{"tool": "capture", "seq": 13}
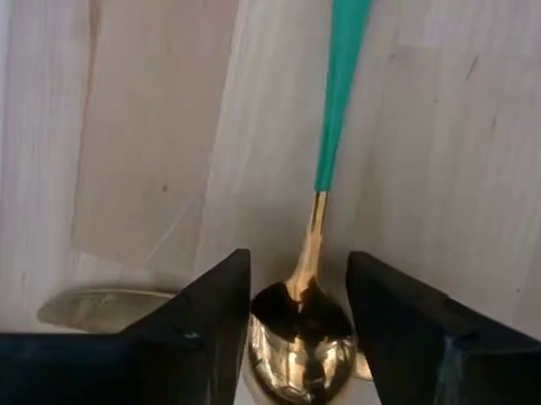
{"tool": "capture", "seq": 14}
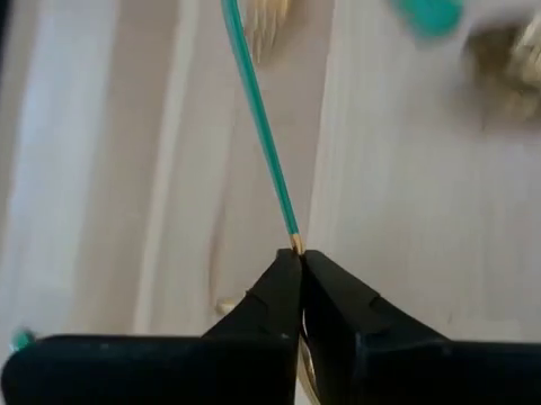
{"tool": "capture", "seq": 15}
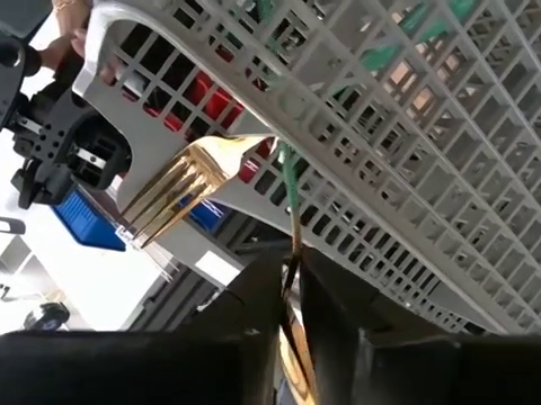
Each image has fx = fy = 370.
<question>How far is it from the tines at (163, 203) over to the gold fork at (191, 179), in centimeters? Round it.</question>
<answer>2 cm</answer>
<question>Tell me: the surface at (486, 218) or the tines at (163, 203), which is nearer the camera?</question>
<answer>the surface at (486, 218)</answer>
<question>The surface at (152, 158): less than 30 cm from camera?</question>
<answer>yes</answer>
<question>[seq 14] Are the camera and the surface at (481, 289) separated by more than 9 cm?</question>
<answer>yes</answer>
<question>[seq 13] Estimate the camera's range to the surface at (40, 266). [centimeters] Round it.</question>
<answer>13 cm</answer>
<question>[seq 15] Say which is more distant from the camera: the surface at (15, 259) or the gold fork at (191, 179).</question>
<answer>the surface at (15, 259)</answer>
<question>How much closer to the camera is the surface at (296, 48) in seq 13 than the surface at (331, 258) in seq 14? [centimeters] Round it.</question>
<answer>8 cm</answer>
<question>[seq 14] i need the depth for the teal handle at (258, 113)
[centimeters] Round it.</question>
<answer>21 cm</answer>
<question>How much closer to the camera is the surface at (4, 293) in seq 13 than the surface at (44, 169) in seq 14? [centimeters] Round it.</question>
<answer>11 cm</answer>
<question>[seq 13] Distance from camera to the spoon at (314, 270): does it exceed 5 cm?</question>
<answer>yes</answer>
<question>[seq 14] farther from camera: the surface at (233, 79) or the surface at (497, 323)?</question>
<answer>the surface at (233, 79)</answer>
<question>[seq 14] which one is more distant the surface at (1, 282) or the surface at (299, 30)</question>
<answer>the surface at (1, 282)</answer>
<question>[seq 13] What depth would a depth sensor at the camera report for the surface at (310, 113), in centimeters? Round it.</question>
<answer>11 cm</answer>
